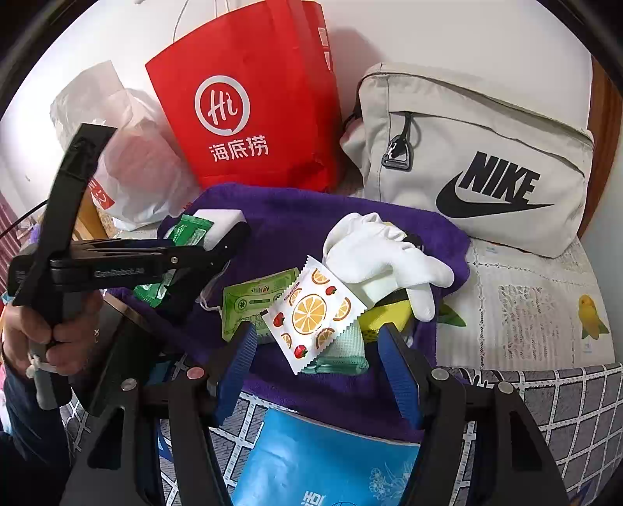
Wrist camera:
### i need the depth for the soft white glove @ (382,253)
Measure in cm.
approximately 14.1cm

### How far off is the point at (265,215) from whoever took this picture? Measure in cm.
approximately 30.4cm

### What's the z-distance of the crinkled orange-print packet @ (312,311) from the camera? Measure in cm.
approximately 16.2cm

### Which sits further from the lens, the point at (240,292) or the point at (386,416)?
the point at (240,292)

### checking depth order, the point at (479,303) or the point at (203,246) nearer the camera?
the point at (479,303)

